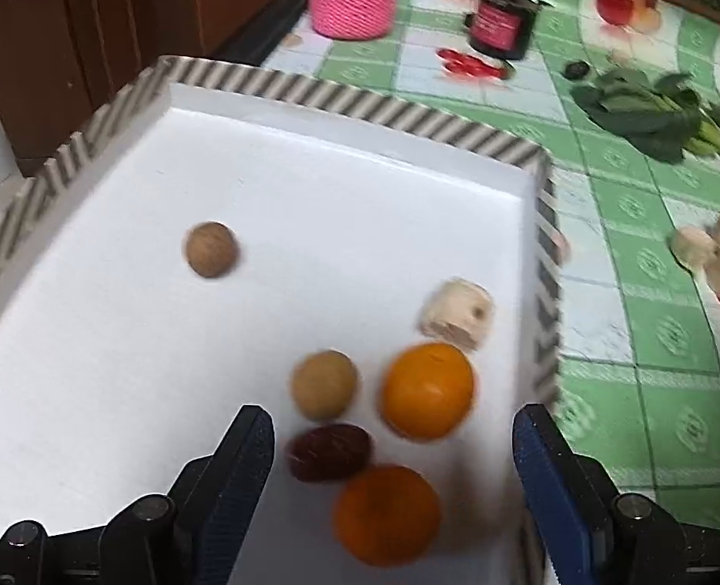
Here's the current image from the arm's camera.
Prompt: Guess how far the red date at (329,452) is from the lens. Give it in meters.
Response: Approximately 0.145 m.

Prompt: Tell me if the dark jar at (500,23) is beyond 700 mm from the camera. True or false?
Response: False.

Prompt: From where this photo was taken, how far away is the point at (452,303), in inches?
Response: Approximately 6.9 in.

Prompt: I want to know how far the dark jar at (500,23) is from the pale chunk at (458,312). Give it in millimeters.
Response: Approximately 311 mm.

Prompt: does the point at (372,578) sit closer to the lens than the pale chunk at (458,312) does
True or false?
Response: True.

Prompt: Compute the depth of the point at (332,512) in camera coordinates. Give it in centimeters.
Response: Approximately 14.4 cm.

